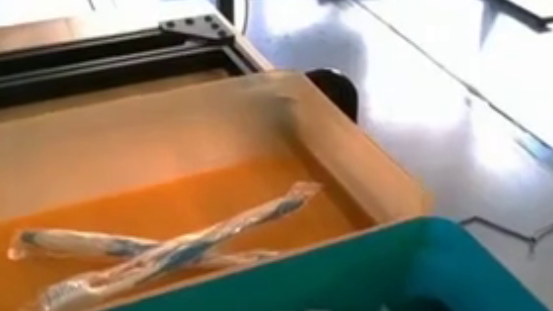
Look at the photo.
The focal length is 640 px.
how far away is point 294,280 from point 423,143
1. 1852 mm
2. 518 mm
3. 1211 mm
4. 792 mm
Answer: 1
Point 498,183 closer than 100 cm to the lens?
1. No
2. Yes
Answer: 1
